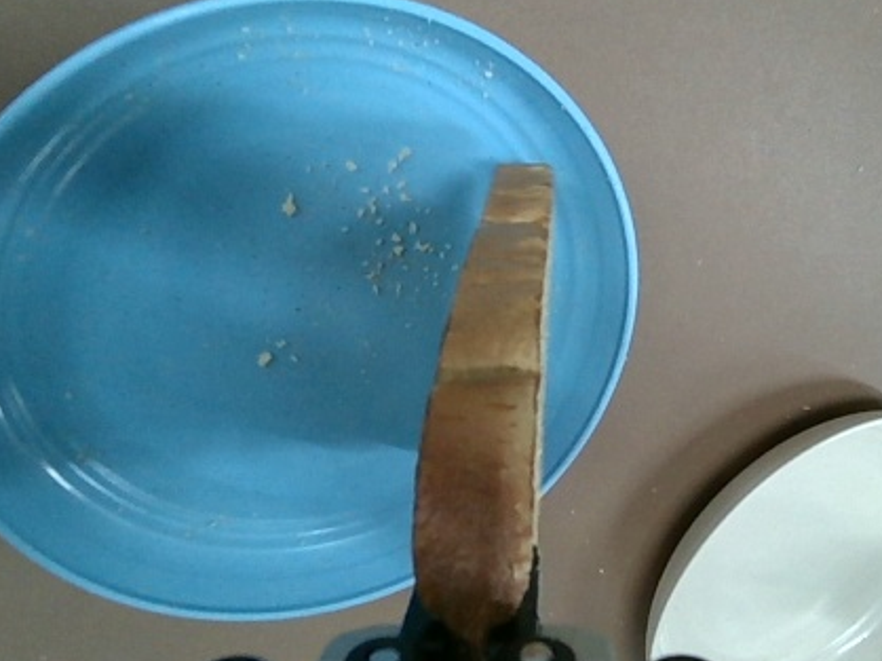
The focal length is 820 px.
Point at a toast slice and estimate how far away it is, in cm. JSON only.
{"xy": [492, 404], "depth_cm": 13.2}
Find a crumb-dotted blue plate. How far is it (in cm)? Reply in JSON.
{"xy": [167, 336], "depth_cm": 23.8}
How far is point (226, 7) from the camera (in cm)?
19.4
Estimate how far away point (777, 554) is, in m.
0.410
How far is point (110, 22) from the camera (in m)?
0.204
